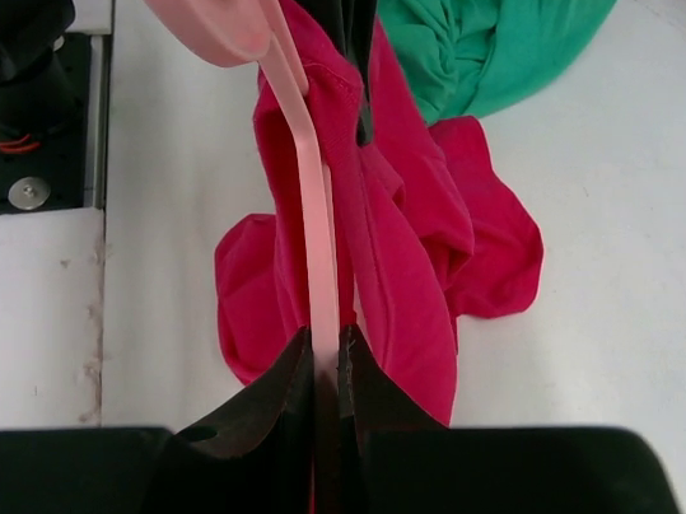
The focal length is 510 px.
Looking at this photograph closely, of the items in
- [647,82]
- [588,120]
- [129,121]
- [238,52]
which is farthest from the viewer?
[647,82]

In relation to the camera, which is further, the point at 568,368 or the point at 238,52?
the point at 568,368

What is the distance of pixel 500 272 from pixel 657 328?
0.459 feet

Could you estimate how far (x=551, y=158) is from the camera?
1.582 ft

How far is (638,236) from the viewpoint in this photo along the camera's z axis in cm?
45.0

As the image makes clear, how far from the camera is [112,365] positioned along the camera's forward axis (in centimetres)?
34.7

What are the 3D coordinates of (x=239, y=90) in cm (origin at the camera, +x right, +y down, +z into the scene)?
(-9.6, -15.5, 47.6)

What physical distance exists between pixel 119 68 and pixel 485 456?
1.728 ft

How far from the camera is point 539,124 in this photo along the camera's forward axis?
0.502 m

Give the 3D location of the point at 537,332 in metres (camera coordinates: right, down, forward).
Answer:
(0.154, 0.060, 0.394)

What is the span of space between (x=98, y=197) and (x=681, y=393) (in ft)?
1.597

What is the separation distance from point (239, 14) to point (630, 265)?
43.7 cm

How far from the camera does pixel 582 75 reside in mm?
544

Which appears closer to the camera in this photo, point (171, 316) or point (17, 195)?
point (171, 316)

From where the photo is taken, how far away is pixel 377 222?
0.593ft

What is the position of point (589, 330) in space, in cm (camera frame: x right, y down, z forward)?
(19.9, 5.9, 40.0)

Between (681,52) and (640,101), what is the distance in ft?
0.379

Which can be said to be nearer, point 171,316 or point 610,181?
point 171,316

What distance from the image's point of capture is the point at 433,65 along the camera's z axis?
1.477 ft

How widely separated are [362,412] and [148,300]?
325 millimetres

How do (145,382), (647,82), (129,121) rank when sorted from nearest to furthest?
1. (145,382)
2. (129,121)
3. (647,82)

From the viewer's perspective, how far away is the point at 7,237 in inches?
14.99

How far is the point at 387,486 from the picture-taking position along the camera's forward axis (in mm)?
31
